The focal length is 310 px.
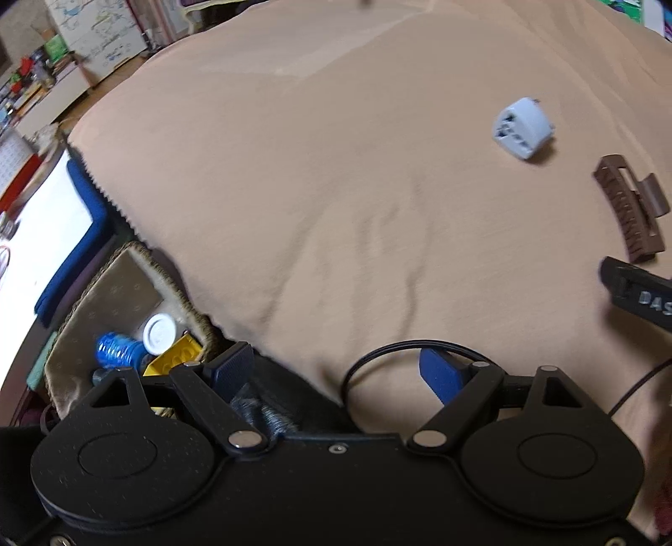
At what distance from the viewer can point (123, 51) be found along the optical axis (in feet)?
5.192

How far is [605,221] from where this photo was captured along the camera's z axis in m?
0.171

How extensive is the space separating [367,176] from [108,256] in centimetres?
43.2

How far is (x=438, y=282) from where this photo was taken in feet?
0.598

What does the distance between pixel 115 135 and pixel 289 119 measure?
0.319m

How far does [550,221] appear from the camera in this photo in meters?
0.179

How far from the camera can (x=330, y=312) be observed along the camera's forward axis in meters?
0.197

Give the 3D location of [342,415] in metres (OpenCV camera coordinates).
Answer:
(0.002, 0.088, 0.183)

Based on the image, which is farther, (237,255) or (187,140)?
(187,140)

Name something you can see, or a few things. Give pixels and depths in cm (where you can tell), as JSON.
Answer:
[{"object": "adapter", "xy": [522, 132], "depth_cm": 17.8}, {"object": "black cable", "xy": [404, 345]}, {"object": "white lid", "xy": [159, 334], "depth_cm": 29.9}, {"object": "yellow brick", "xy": [177, 355]}, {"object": "clip", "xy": [629, 208]}, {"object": "woven basket", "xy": [127, 289], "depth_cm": 31.7}]

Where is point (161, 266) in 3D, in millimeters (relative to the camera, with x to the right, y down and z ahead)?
(-178, -8, 279)

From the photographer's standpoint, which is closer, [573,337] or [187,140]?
[573,337]

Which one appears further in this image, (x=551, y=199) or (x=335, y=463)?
(x=551, y=199)

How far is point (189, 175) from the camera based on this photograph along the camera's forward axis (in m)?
0.266

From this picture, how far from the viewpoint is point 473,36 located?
0.296 meters

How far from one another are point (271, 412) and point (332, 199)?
0.148 metres

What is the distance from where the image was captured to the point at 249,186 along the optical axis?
0.788 ft

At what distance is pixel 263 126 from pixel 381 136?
0.114 meters
